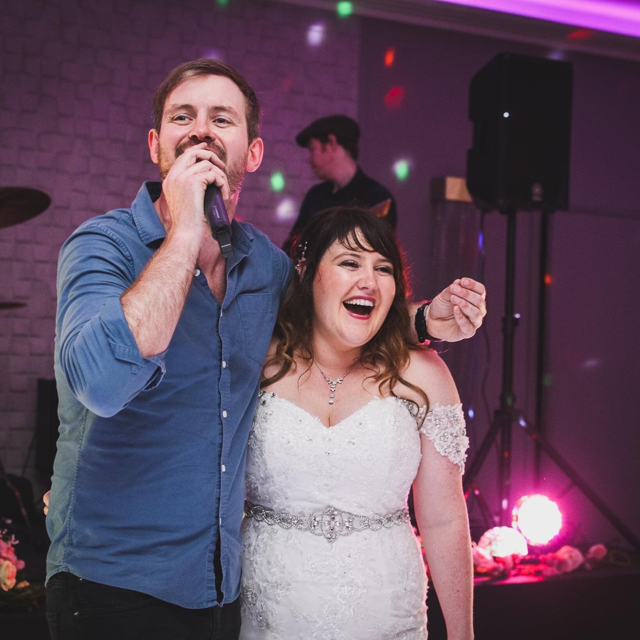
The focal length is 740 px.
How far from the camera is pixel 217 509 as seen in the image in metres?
1.42

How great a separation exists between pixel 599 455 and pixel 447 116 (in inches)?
97.2

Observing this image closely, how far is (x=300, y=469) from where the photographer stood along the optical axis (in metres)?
1.68

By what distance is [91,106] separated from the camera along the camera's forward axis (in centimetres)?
432

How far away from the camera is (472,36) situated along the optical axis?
4.87m

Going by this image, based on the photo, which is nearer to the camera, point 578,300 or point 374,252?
point 374,252

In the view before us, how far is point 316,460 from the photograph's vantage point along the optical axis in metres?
1.68

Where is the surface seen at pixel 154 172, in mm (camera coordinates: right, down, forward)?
(-991, -881, 4422)

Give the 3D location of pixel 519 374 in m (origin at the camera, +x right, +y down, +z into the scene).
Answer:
(1.32, 0.36, 4.89)

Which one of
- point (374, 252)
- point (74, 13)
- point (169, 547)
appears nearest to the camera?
point (169, 547)

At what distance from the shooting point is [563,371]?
491 cm

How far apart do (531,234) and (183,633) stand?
4.09 metres

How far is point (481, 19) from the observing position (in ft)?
15.5

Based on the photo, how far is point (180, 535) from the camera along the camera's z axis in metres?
1.37

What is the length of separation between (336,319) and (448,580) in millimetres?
659

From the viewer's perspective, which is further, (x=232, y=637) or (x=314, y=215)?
(x=314, y=215)

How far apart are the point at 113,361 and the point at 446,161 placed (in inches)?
161

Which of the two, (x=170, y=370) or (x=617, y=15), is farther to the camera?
(x=617, y=15)

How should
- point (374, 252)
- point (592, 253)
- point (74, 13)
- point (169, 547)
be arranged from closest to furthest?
point (169, 547) < point (374, 252) < point (74, 13) < point (592, 253)

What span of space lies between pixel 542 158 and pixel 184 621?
2777 millimetres

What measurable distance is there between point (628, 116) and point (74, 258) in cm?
487

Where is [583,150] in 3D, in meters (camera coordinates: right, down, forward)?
(1.81, -1.16, 5.07)

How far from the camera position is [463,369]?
15.4 ft
